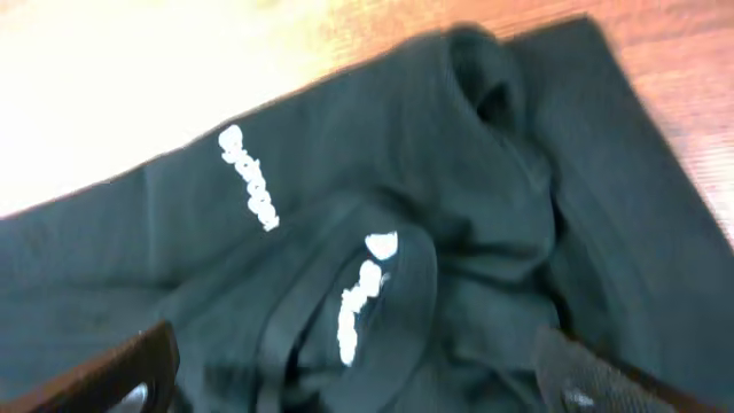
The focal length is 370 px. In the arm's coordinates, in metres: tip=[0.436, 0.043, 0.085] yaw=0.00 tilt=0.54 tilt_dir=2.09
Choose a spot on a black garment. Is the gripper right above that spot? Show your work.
Black garment: at (477, 143)
Where the gripper would land: (414, 285)
Error right in the picture ≈ 0.029 m
Error up in the picture ≈ 0.066 m
Picture right, in the arm's axes = (cos(yaw), sin(yaw)) = (cos(0.00), sin(0.00)) = (1.000, 0.000)
Picture up, in the arm's axes = (-sin(yaw), cos(yaw)) = (0.000, 1.000)
Move = error right · picture right + error up · picture up = 0.029 · (1.000, 0.000) + 0.066 · (0.000, 1.000) = (0.029, 0.066) m
New position = tip + move = (0.436, 0.043) + (0.029, 0.066) = (0.465, 0.109) m
Length of the move = √(0.029² + 0.066²) = 0.072 m
Lined up (within 0.02 m)? 0.072 ≥ 0.02, so no
